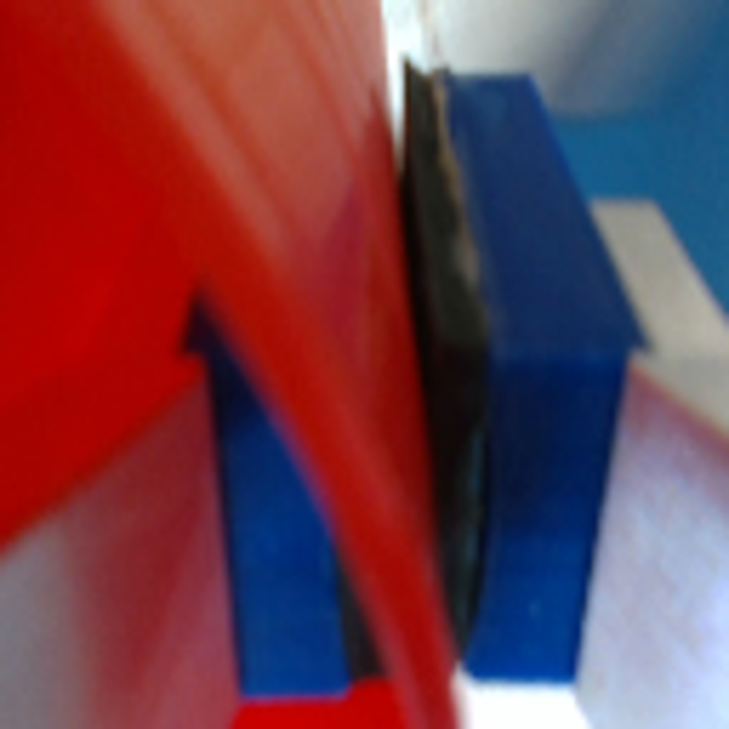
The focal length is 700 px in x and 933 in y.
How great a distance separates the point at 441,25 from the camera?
0.198 meters

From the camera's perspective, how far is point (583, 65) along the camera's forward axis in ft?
0.674

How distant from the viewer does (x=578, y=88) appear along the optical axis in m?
0.209

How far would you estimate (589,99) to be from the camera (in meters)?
0.212

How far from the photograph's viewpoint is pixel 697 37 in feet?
0.680

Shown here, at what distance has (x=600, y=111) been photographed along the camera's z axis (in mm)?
216

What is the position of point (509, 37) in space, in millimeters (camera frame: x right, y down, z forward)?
(41, -69, 201)

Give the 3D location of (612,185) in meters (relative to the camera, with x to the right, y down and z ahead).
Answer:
(0.080, -0.043, 0.230)

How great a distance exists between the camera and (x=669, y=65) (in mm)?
210

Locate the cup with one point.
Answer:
(173, 259)

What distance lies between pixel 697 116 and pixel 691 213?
2.8 centimetres

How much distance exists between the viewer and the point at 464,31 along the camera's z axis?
200 millimetres
